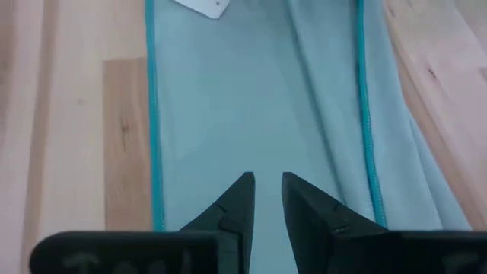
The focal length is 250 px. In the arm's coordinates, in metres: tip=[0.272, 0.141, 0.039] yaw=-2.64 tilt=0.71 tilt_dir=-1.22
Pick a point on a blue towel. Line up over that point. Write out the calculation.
Blue towel: pixel (259, 99)
Spot straight below the gripper: (249, 195)
Offset right in the picture: about 0.008 m
Offset up in the picture: about 0.073 m
Picture right, in the arm's axes = (cos(yaw), sin(yaw)) = (cos(-2.64), sin(-2.64)) = (-0.877, -0.481)
Picture up, in the arm's axes = (-sin(yaw), cos(yaw)) = (0.481, -0.877)
Move = offset right * picture right + offset up * picture up = 0.008 * (-0.877, -0.481) + 0.073 * (0.481, -0.877) = (0.028, -0.068) m
Target = tip + move = (0.272, 0.141) + (0.028, -0.068) = (0.300, 0.073) m
Distance to move = sqrt(0.028^2 + (-0.068)^2) = 0.074 m
Lined up already (within 0.02 m)? 0.074 >= 0.02, so no
